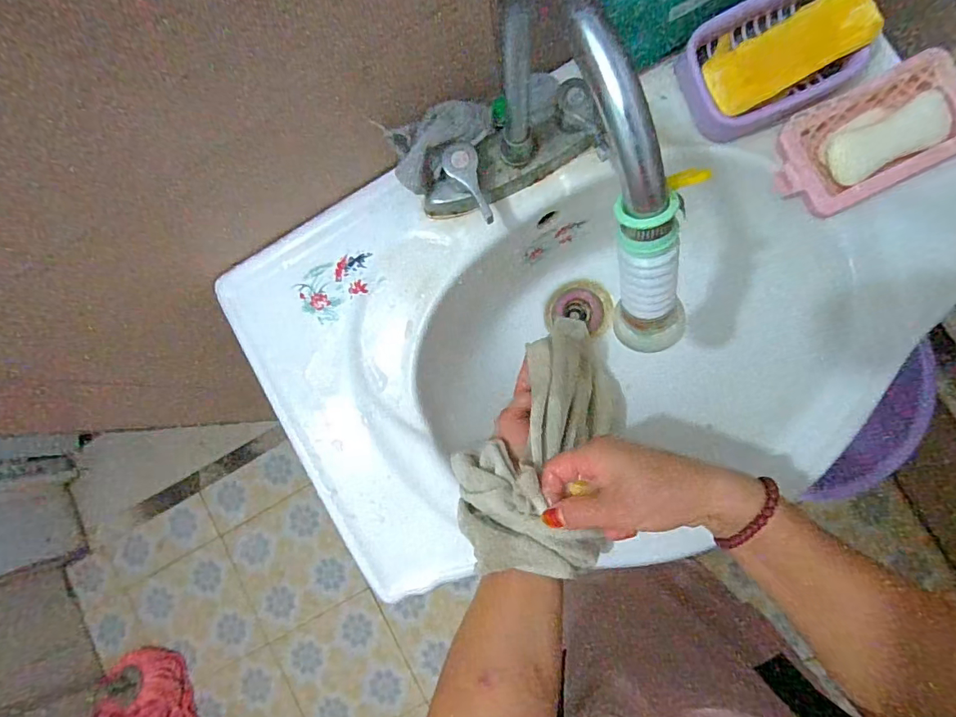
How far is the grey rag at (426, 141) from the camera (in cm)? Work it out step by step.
Endpoints: (386, 138), (488, 106)
True size ≈ 8.6 cm
Size in pixels = √((488 - 386)² + (138 - 106)²) = 107 px
Focal length ≈ 480 px
Depth = focal length × true size / size in pixels = 480 × 8.6 / 107 = 38.6 cm
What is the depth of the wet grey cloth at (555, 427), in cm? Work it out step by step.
Endpoints: (560, 319), (537, 575)
True size ≈ 22.2 cm
Size in pixels = √((560 - 537)² + (575 - 319)²) = 257 px
Depth = focal length × true size / size in pixels = 480 × 22.2 / 257 = 41.5 cm
